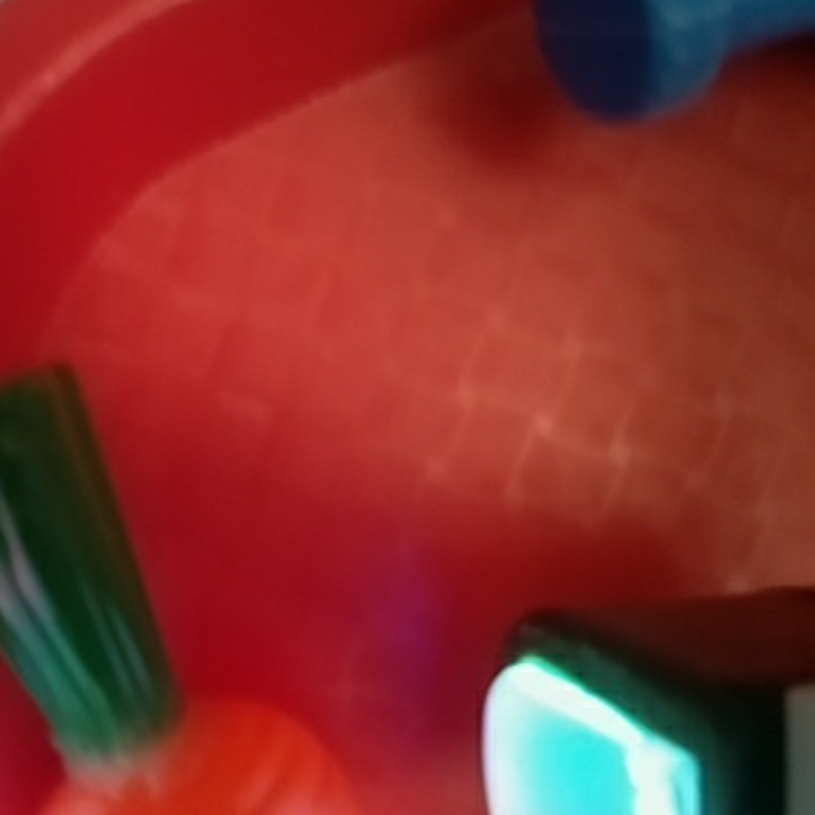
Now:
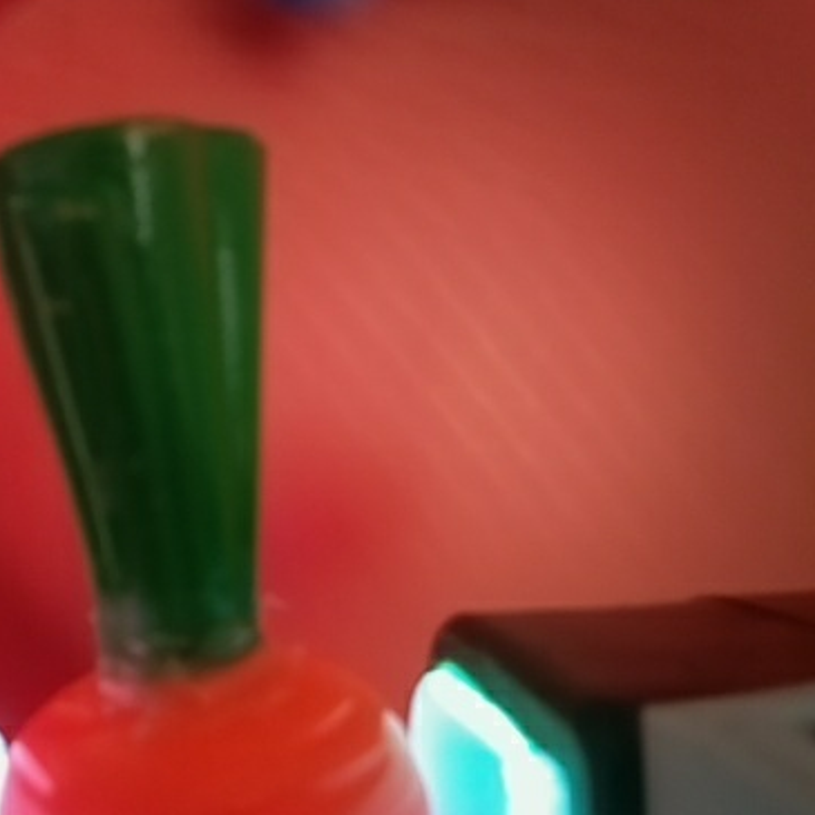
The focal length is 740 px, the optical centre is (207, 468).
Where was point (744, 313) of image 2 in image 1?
out of view
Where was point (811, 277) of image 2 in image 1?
out of view
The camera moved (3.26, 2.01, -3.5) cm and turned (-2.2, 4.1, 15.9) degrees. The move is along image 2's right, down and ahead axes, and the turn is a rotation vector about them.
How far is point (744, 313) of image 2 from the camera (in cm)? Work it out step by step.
Same point in image 1: out of view, so can't triangulate
Depth by eye ~ 12.5 cm
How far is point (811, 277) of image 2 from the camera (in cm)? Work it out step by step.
Same point in image 1: out of view, so can't triangulate
Depth by eye ~ 12.4 cm
